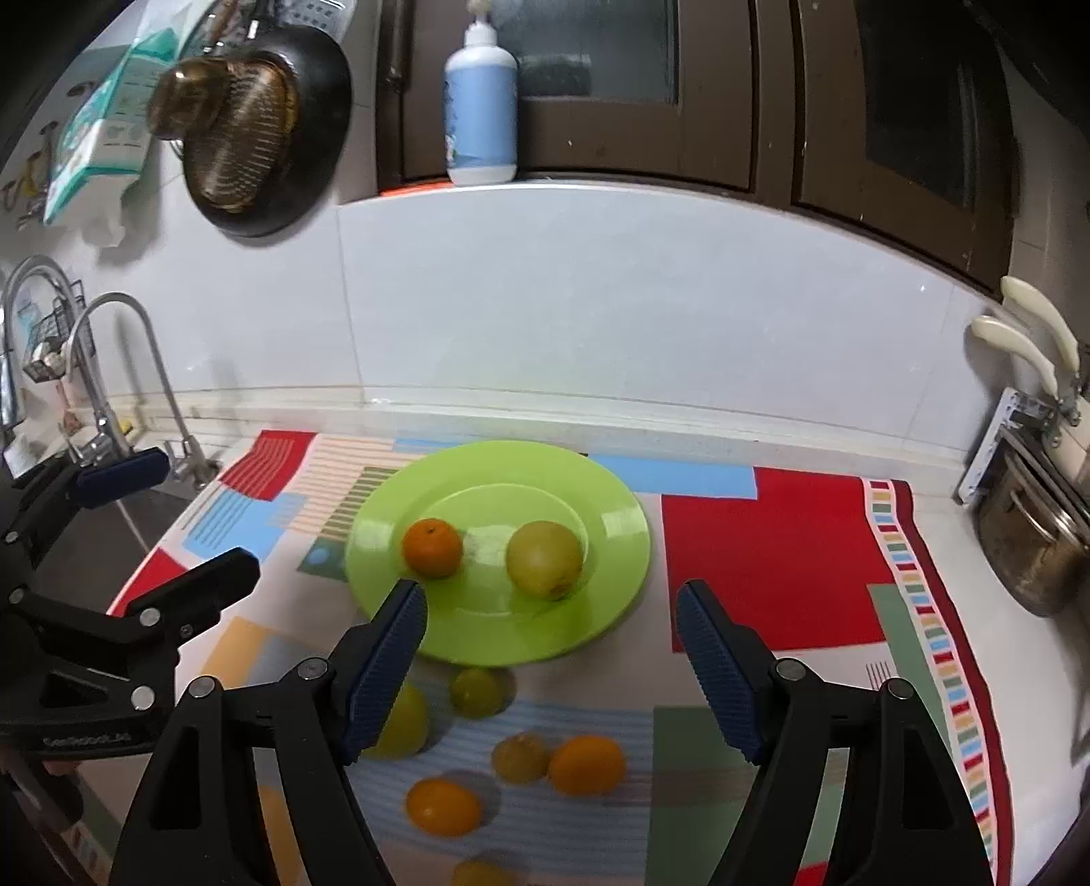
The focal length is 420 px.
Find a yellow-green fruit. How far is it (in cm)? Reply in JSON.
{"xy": [543, 552], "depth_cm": 24.4}
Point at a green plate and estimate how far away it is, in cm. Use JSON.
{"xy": [490, 487], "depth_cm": 35.0}
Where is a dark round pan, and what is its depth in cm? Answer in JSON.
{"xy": [278, 201], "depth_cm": 25.5}
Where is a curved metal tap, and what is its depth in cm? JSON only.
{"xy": [195, 465], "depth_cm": 36.2}
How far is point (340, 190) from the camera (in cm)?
28.0
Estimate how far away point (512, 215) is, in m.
0.284
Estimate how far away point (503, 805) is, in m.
0.159
